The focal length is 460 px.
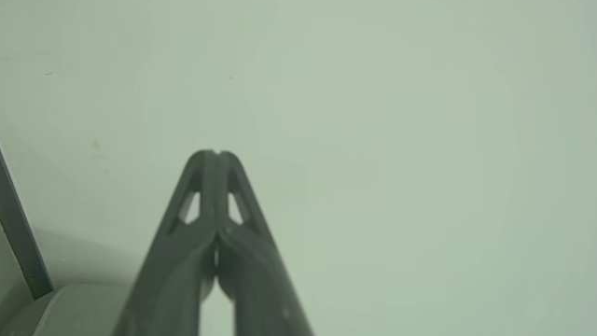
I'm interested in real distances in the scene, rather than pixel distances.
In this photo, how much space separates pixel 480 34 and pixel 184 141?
1.269 ft

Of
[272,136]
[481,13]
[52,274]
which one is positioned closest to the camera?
[481,13]

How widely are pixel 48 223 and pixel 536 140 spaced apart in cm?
70.0

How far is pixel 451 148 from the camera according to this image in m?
0.615

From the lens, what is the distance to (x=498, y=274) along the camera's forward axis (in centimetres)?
72.8

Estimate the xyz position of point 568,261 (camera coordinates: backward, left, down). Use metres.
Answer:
(-0.715, -0.372, 0.131)

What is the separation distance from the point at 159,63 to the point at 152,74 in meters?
0.018

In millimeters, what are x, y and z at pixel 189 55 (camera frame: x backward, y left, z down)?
(-564, 138, -144)

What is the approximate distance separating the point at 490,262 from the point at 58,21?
67.9cm

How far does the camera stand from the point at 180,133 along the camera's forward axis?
0.618 m

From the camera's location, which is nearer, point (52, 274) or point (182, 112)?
point (182, 112)

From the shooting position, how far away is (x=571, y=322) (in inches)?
30.77

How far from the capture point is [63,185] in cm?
64.3

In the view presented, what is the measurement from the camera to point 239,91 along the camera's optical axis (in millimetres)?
597

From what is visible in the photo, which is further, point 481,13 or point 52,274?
point 52,274

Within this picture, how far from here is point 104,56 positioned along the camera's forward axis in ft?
1.807

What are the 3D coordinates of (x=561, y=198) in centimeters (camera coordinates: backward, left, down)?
(-65.5, -33.3, 3.8)

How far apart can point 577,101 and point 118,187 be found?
0.601 metres

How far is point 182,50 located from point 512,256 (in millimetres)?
539

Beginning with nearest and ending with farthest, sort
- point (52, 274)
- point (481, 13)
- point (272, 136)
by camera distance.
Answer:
1. point (481, 13)
2. point (272, 136)
3. point (52, 274)

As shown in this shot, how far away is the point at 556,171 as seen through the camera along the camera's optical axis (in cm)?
63.4

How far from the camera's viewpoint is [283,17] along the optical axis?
0.555 metres
